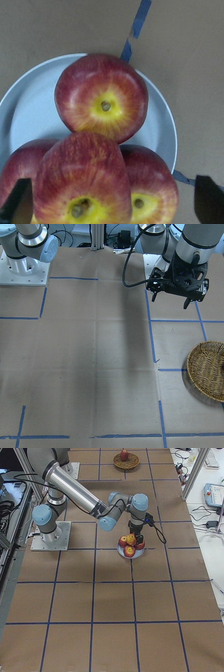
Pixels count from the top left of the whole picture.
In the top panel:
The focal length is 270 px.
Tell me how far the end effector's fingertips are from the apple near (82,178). 0.8 in
